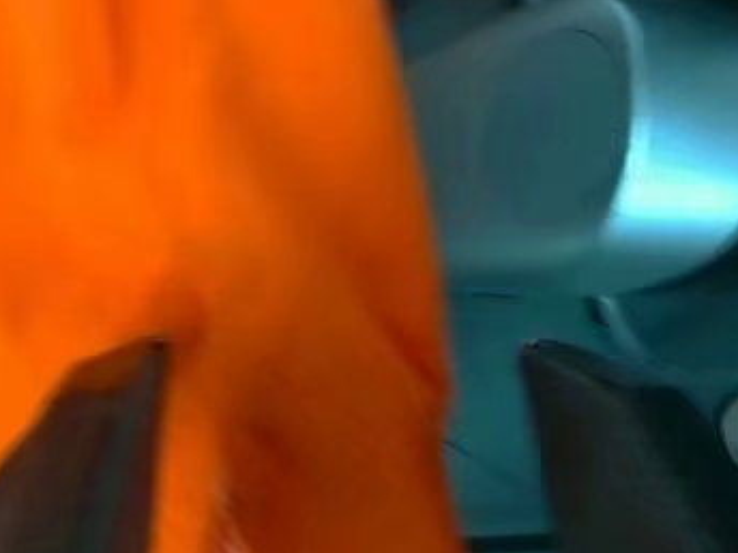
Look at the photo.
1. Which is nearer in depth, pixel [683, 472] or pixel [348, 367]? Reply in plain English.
Of pixel [683, 472] and pixel [348, 367], the lower depth value goes to pixel [683, 472].
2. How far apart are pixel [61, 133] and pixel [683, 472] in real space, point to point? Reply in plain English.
Between pixel [61, 133] and pixel [683, 472], the distance is 7.5 cm.
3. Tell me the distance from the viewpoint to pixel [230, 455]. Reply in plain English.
The range from the camera to pixel [230, 455] is 10.2 cm.
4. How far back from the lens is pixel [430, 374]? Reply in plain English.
Pixel [430, 374] lies at roughly 10.9 cm from the camera.
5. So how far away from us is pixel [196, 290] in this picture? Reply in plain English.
Along the camera's viewing axis, pixel [196, 290] is 9.9 cm out.
